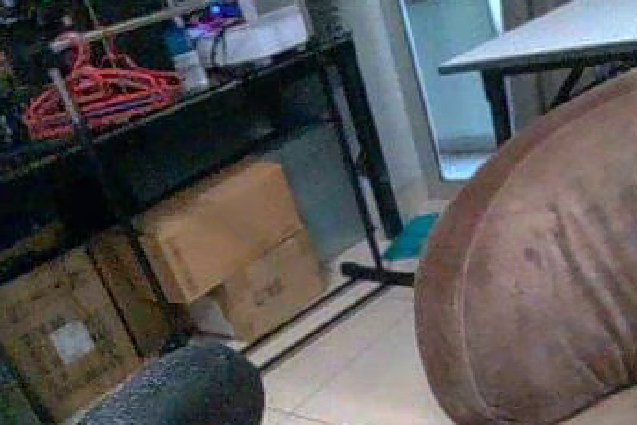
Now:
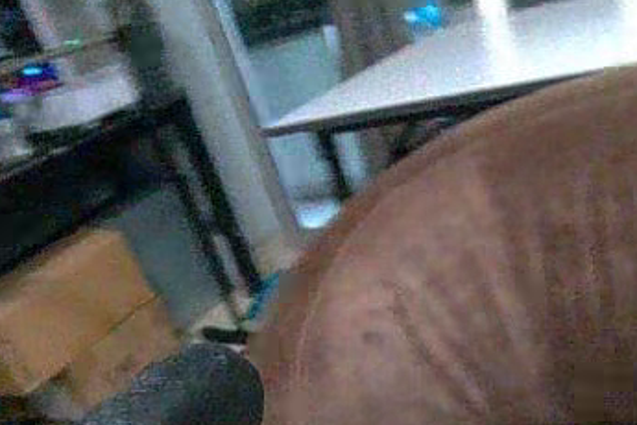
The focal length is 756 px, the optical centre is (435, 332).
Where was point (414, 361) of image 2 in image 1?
[568, 282]
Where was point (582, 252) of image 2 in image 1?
out of view
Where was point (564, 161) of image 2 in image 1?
out of view
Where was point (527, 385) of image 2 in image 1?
out of view
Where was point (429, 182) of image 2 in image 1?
[599, 118]
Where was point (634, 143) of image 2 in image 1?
out of view
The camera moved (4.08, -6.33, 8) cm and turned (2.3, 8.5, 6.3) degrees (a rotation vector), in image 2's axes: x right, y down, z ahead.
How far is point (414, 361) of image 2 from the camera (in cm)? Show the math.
Same point in image 1: (568, 282)
Lens distortion: small
Without the rotation = (568, 282) rotated by (-2.3, -8.5, -6.3) degrees = (450, 305)
Parallax in y = 305 - 361 = -56 px
Pixels from centre = 305 - 332 = -27 px
Depth = (focal length * move down - pixels from centre * move ahead) / parallax = (756 * (-6.33) - (-27) * 8) / (-56) = (-4785.48 - (-216)) / (-56) = -4569.48 / (-56) = 81.6 cm
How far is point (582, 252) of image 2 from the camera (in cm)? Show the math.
Same point in image 1: out of view, so can't triangulate
Depth ~ 80.9 cm
